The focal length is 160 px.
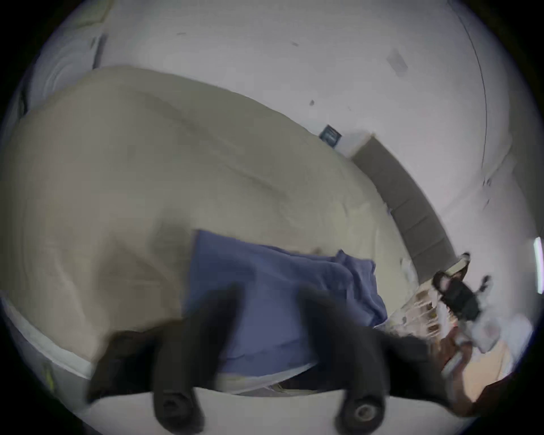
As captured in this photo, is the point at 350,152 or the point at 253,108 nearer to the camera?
the point at 253,108

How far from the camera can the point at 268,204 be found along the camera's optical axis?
0.307m

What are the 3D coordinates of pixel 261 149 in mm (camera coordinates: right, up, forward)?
(-30, 199, 436)

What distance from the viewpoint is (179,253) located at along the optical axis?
167 millimetres

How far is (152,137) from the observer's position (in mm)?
236

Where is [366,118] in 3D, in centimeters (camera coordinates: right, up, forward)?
(78.0, 82.1, 101.4)

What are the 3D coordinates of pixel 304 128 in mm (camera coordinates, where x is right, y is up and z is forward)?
(230, 646, 1033)

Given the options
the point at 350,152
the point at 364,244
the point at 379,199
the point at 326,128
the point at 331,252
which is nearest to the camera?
the point at 331,252

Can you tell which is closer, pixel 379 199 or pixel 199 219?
pixel 199 219

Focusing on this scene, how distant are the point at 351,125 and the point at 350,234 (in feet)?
3.638

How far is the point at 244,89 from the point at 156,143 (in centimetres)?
86.8

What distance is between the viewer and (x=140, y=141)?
0.215m

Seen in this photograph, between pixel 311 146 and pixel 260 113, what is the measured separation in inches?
12.56

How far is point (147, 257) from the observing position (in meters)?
0.143

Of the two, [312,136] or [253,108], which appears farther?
[312,136]

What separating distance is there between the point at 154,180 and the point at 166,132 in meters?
0.150

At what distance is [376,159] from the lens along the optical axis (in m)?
1.020

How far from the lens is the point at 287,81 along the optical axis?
0.783 meters

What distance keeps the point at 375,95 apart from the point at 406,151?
83.2cm

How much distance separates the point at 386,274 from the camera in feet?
1.536

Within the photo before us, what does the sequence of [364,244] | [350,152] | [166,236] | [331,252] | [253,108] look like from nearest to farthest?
[166,236] < [331,252] < [364,244] < [253,108] < [350,152]

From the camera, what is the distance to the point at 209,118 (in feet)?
1.303

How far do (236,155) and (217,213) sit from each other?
17.8 cm
